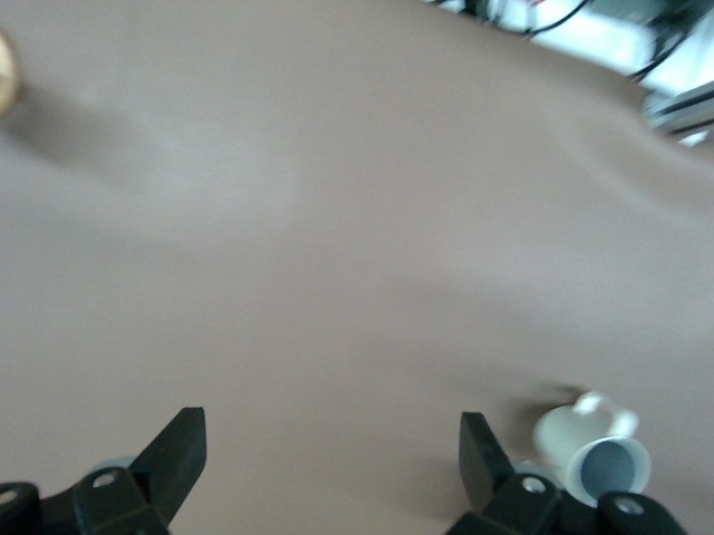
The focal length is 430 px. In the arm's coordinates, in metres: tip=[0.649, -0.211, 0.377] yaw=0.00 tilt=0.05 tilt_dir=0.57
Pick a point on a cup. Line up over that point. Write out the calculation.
Cup: at (586, 447)
Where the gripper would land: (339, 305)
Error right in the image ~ 0.271 m
Error up in the image ~ -0.156 m
Image right, in the arm's axes = (cos(yaw), sin(yaw)) = (cos(0.00), sin(0.00)) = (1.000, 0.000)
Image up, in the arm's axes = (-sin(yaw), cos(yaw)) = (0.000, 1.000)
Move = error right * image right + error up * image up = 0.271 * (1.000, 0.000) + (-0.156) * (0.000, 1.000) = (0.271, -0.156) m
Target = tip + move = (0.649, -0.211) + (0.271, -0.156) = (0.920, -0.367) m
Length of the move = sqrt(0.271**2 + (-0.156)**2) = 0.313 m
Lined up before moving (within 0.02 m)? 0.313 >= 0.02, so no
